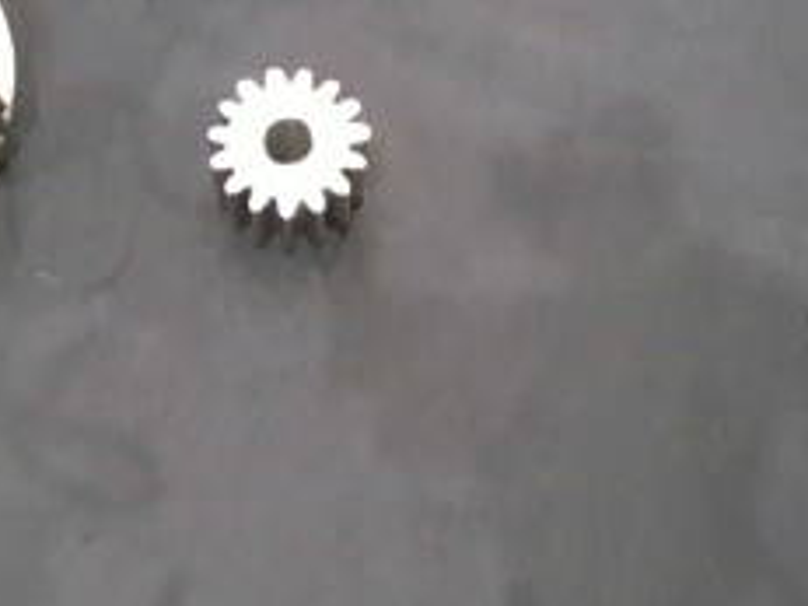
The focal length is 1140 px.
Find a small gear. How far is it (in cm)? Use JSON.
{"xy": [288, 138], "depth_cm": 36.1}
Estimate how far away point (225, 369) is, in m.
0.37
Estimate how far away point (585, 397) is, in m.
0.36
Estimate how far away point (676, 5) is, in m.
0.39
